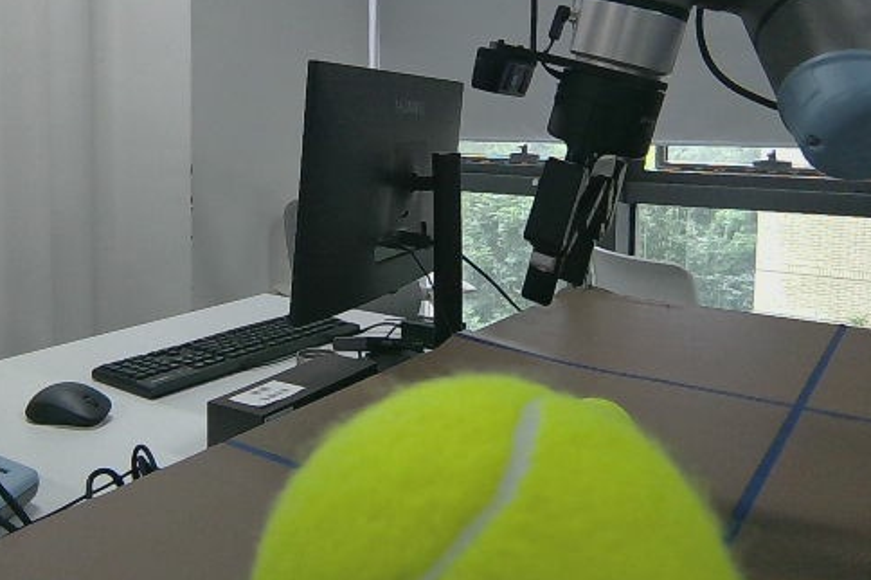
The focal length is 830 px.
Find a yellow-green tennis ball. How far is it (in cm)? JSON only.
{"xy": [474, 492], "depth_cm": 9.4}
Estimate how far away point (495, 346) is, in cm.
103.6
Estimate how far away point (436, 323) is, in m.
1.21
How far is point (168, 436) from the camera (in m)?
1.00
